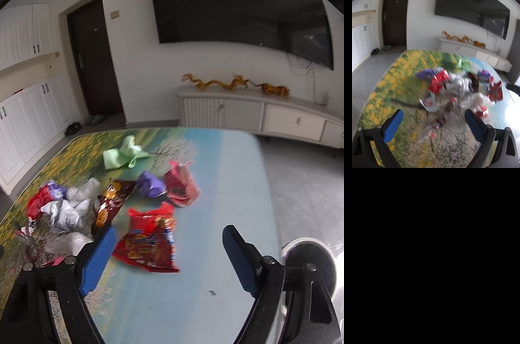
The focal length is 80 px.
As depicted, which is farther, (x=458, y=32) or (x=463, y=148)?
(x=458, y=32)

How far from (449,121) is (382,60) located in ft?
5.613

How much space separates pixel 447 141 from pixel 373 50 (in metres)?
2.424

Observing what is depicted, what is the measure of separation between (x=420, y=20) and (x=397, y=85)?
1.390 m

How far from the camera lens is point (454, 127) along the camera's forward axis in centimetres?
16.0

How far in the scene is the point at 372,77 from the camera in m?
0.944

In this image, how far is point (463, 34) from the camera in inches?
47.01

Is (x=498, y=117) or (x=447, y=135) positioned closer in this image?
(x=447, y=135)

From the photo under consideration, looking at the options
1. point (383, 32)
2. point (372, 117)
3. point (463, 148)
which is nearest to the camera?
point (463, 148)

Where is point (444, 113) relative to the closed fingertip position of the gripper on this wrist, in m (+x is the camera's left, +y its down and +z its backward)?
(-0.024, 0.033, -0.054)

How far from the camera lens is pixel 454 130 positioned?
154 mm

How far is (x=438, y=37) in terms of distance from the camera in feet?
3.877

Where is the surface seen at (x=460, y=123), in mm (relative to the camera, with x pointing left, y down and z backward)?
(-59, 94, -168)

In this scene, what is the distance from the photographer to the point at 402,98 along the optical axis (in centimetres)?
20.2

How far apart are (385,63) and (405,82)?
1.338 meters

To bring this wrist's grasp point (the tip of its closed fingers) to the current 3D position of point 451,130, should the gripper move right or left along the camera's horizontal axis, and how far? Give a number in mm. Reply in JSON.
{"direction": "right", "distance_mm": 38}

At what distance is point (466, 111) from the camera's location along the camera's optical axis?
9.9cm

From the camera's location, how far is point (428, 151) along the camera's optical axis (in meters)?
0.115

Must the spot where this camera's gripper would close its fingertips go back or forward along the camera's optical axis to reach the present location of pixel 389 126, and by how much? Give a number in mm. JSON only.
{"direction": "back", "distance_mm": 66}

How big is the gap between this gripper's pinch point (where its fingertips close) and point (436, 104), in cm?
7.5

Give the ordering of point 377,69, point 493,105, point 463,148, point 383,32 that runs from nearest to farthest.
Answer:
point 463,148, point 493,105, point 377,69, point 383,32

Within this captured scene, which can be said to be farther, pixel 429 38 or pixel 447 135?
pixel 429 38

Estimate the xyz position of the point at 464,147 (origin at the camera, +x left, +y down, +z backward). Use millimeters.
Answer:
(-64, 136, -123)

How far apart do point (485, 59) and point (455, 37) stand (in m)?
0.695

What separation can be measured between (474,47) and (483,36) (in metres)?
0.506

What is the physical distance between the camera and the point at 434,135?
143mm

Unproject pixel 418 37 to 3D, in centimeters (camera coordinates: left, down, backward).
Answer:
(31.0, -86.7, -127.6)
